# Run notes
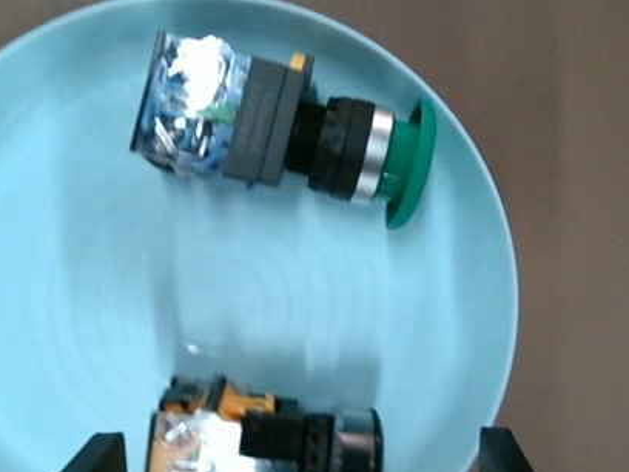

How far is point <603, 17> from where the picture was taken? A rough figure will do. 191 millimeters
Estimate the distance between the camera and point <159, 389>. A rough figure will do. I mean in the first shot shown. 194 millimeters
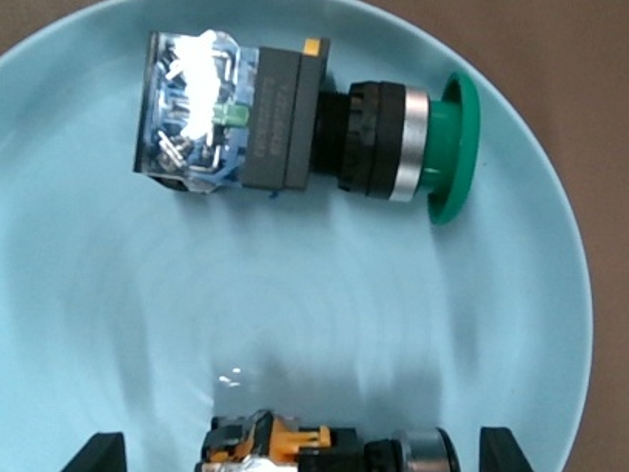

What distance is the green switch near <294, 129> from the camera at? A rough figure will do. 138 millimeters
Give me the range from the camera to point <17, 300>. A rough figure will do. 165 millimeters
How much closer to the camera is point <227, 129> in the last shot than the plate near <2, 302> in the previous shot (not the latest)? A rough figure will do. 48 millimeters
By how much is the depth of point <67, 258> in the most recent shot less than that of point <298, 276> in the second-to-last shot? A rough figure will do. 27 millimeters
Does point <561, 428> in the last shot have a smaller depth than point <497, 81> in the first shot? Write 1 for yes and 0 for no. 1
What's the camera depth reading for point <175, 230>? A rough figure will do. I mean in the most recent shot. 167 millimeters
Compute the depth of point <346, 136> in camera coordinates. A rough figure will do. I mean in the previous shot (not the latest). 161 millimeters
